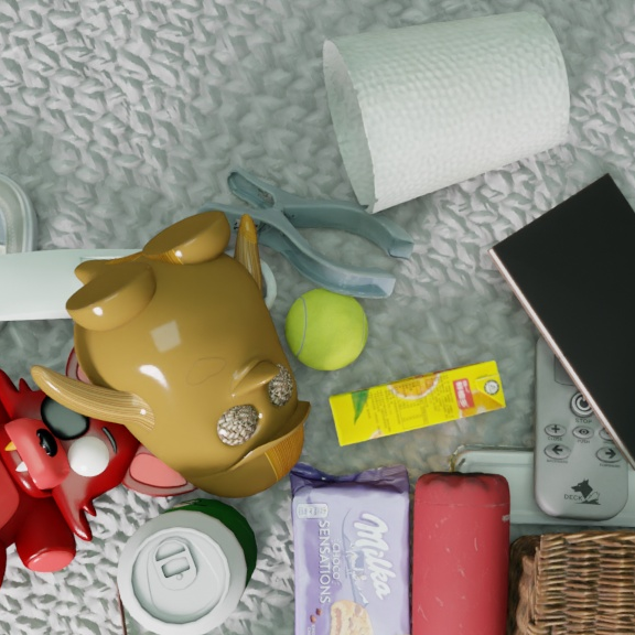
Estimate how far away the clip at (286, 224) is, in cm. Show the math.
Edges: (205, 205), (392, 294)
Physical size parallel to the image plane ≈ 16.0 cm
Size in the image = √((392 − 205)² + (294 − 205)²) = 207 px
Focal length ≈ 1010 px
Distance = focal length × physical size / size in the image = 1010 × 16.0 / 207 = 78.1 cm
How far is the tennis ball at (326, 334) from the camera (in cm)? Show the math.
Edges: (284, 329), (368, 329)
Physical size parallel to the image plane ≈ 6.6 cm
Size in the image = 368 − 284 = 84 px
Distance = focal length × physical size / size in the image = 1010 × 6.6 / 84 = 79.4 cm
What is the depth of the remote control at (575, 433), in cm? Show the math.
Edges: (545, 341), (542, 510)
Physical size parallel to the image plane ≈ 13.6 cm
Size in the image = √((545 − 542)² + (510 − 341)²) = 169 px
Distance = focal length × physical size / size in the image = 1010 × 13.6 / 169 = 81.3 cm
